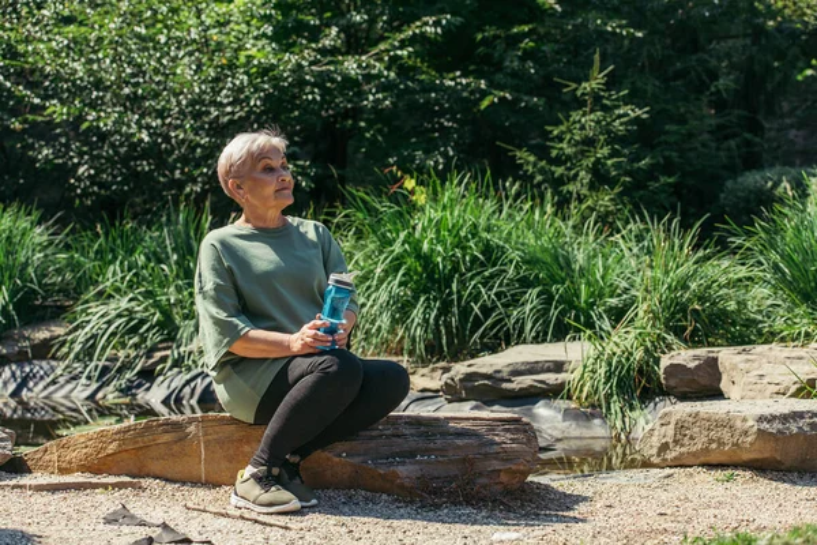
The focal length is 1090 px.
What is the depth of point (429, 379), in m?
7.020
